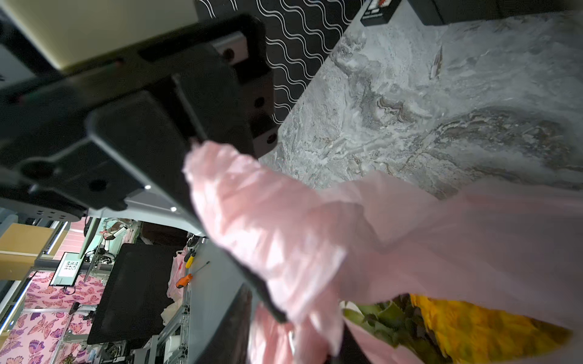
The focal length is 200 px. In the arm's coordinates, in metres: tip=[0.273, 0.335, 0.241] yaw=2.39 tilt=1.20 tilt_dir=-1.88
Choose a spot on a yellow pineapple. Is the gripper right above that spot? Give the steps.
Yellow pineapple: at (473, 330)
Spot straight below the gripper: (414, 302)
Gap right in the picture ≈ 0.038 m
Gap up in the picture ≈ -0.017 m
Picture right, in the arm's axes = (cos(yaw), sin(yaw)) = (cos(2.39), sin(2.39)) = (-0.731, 0.683)
Picture up, in the arm's axes = (-sin(yaw), cos(yaw)) = (-0.683, -0.731)
Move = gap right * picture right + gap up * picture up = 0.038 * (-0.731, 0.683) + (-0.017) * (-0.683, -0.731) = (-0.016, 0.038) m
Target = tip + move = (0.273, 0.335) + (-0.016, 0.038) = (0.257, 0.373) m
Length of the move = sqrt((-0.016)^2 + 0.038^2) = 0.041 m
Lined up (within 0.02 m)? 0.041 >= 0.02, so no
